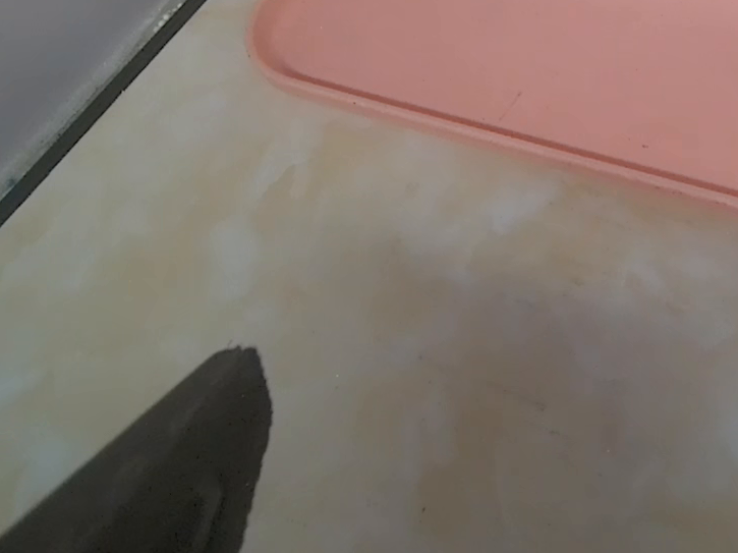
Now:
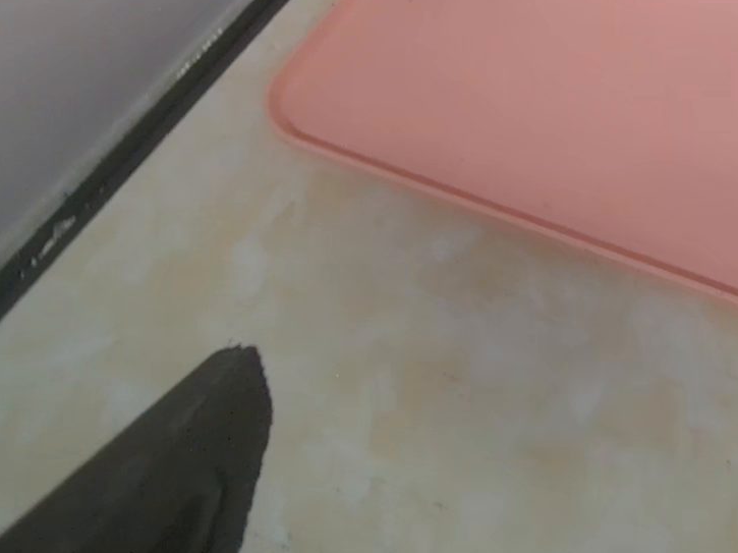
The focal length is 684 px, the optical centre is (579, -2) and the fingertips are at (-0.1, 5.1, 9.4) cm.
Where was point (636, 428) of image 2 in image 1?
out of view
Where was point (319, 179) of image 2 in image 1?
[326, 133]
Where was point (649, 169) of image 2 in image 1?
out of view
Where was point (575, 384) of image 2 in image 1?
[722, 401]
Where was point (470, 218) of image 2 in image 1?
[540, 169]
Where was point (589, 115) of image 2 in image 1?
[688, 24]
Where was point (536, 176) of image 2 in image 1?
[625, 107]
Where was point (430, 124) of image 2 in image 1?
[471, 52]
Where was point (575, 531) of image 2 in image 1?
out of view
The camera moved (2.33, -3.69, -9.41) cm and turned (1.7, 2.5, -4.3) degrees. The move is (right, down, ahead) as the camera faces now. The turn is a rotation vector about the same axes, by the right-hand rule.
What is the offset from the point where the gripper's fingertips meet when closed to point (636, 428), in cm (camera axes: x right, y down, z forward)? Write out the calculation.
Same point in image 1: out of view, so can't triangulate
Depth ≈ 25.7 cm
Right of the camera ≈ 2.1 cm
Down from the camera ≈ 15.1 cm
From the fingertips = (right, down, depth) - fingertips = (2.1, 15.1, 25.7) - (-0.1, 5.1, 9.4) = (2.2, 10.0, 16.3) cm
If I closed now, would that point be between the fingertips? no
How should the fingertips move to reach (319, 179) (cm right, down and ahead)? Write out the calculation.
Same point in image 1: (326, 133)
Lens distortion: small, but non-square pixels can throw off triangulation
Depth ≈ 32.3 cm
Right of the camera ≈ -12.3 cm
Down from the camera ≈ 8.0 cm
From the fingertips = (right, down, depth) - fingertips = (-12.3, 8.0, 32.3) - (-0.1, 5.1, 9.4) = (-12.2, 2.9, 22.9) cm
If I closed now, would that point be between the fingertips? no
